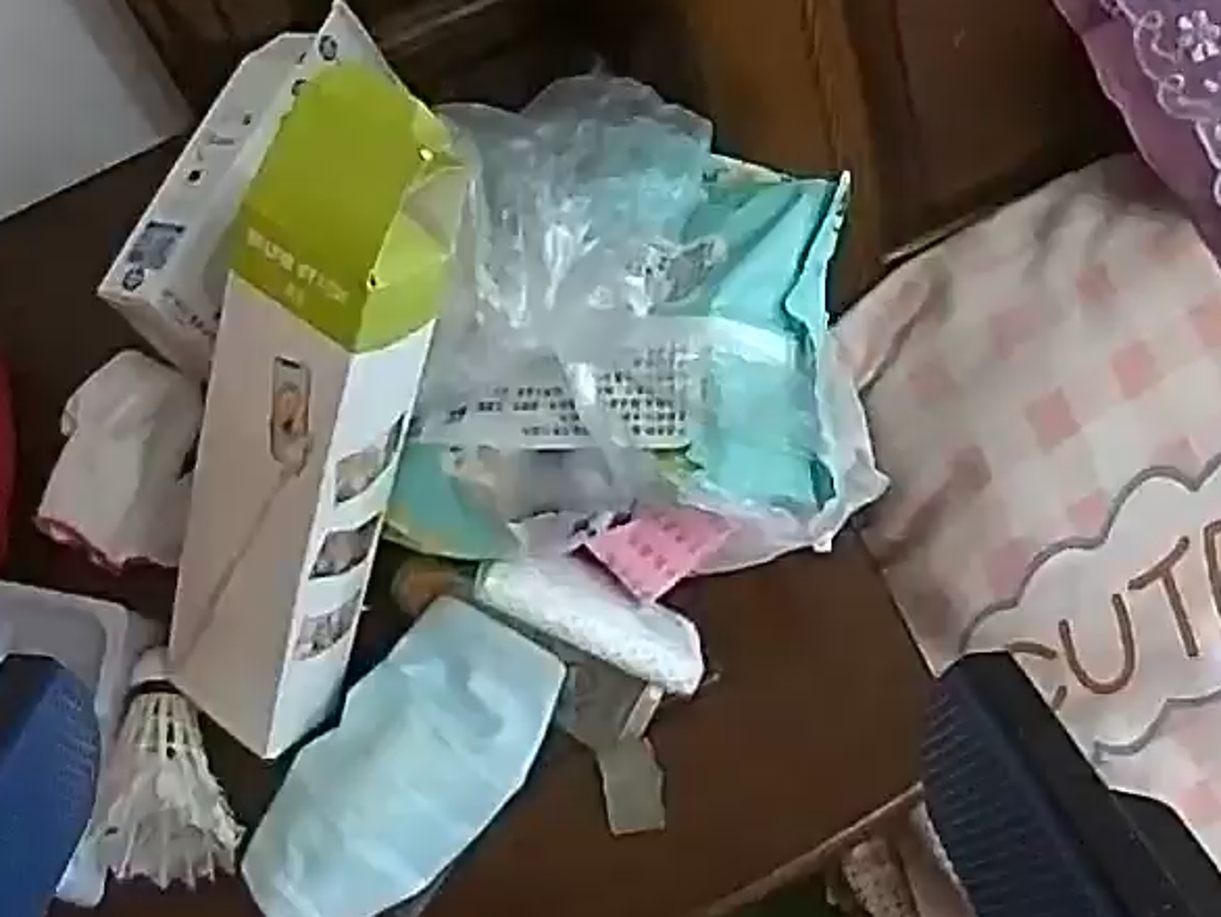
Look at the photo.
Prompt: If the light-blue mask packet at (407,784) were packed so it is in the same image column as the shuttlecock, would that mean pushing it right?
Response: no

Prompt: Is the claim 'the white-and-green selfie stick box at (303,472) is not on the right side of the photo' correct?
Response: yes

